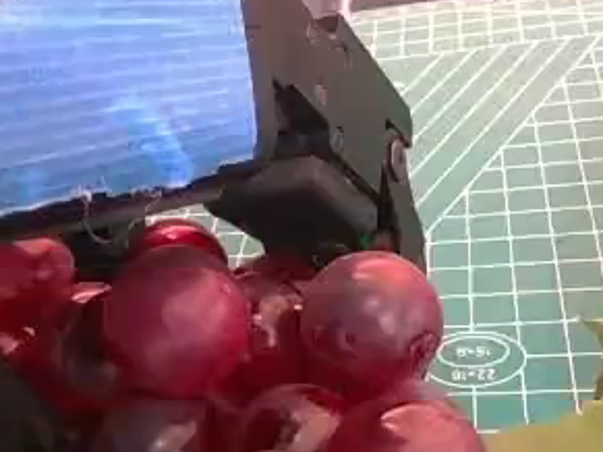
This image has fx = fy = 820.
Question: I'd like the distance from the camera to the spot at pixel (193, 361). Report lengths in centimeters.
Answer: Roughly 9.6 cm.

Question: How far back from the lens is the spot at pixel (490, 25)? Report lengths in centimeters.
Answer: Somewhere near 29.8 cm.

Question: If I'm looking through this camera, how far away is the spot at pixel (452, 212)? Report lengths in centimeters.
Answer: The spot at pixel (452, 212) sits about 21.5 cm away.

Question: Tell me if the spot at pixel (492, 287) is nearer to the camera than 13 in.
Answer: yes

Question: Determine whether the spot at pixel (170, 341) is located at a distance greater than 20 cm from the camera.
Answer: no

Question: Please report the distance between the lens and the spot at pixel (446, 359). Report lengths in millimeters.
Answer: I'd say 174 mm.

